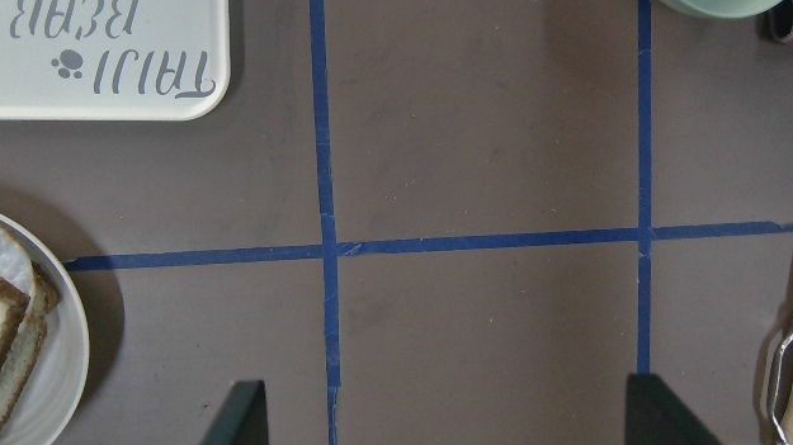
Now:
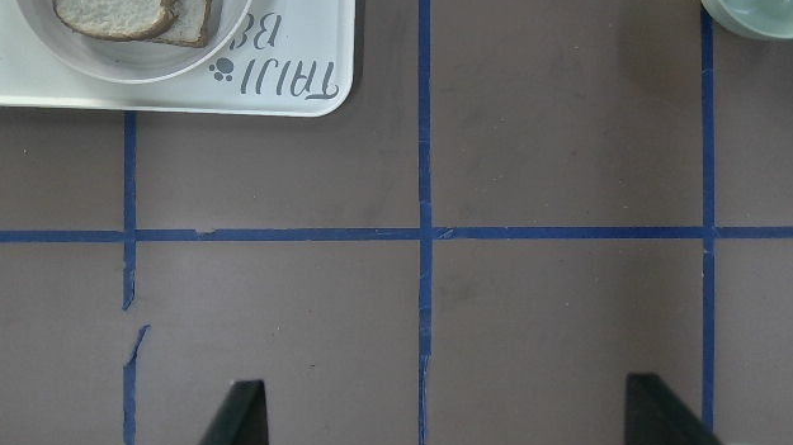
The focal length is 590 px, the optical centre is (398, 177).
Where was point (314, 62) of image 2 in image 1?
[182, 53]
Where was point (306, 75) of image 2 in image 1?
[174, 68]
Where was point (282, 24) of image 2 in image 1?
[140, 6]
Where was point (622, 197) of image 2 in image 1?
[550, 199]
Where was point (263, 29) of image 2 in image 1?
[116, 13]
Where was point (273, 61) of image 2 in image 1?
[132, 52]
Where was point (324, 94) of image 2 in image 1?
[197, 91]
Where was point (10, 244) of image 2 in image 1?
out of view
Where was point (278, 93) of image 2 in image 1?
[141, 91]
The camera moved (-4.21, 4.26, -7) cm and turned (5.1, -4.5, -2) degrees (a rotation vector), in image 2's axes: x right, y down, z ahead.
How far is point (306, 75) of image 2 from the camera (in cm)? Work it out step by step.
Same point in image 1: (174, 68)
Lens distortion: small
Corrected for the turn = (174, 68) rotated by (-5.1, 4.5, 2) degrees = (231, 117)
Shift in x = 231 - 306 = -75 px
Pixels from centre = 231 - 398 = -167 px
Depth = (focal length * move right - pixels from centre * move ahead) / shift = (590 * (-4.21) - (-167) * (-7)) / (-75) = (-2483.9 - 1169) / (-75) = -3652.9 / (-75) = 48.7 cm
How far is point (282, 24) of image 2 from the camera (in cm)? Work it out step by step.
Same point in image 1: (140, 6)
Lens distortion: small
Corrected for the turn = (140, 6) rotated by (-5.1, 4.5, 2) degrees = (203, 58)
Shift in x = 203 - 282 = -79 px
Pixels from centre = 203 - 398 = -195 px
Depth = (focal length * move right - pixels from centre * move ahead) / shift = (590 * (-4.21) - (-195) * (-7)) / (-79) = (-2483.9 - 1365) / (-79) = -3848.9 / (-79) = 48.7 cm
